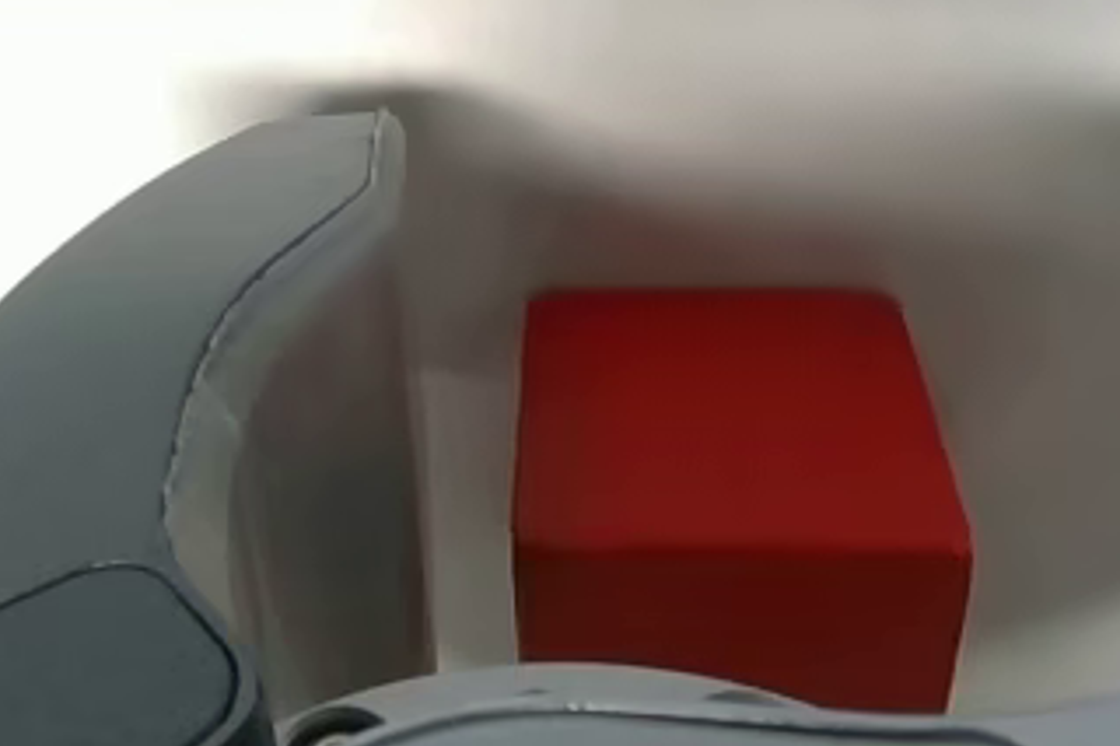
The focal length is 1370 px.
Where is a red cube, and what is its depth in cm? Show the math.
Location: (733, 481)
Endpoints: (516, 500), (957, 500)
Apparent span = 957 - 516 = 441 px
True span ~ 3.9 cm
Distance from the camera = focal length * true span / apparent span = 1370 * 3.9 / 441 = 12.1 cm
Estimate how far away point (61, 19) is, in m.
0.145
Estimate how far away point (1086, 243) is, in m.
0.142
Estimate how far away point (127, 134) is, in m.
0.151
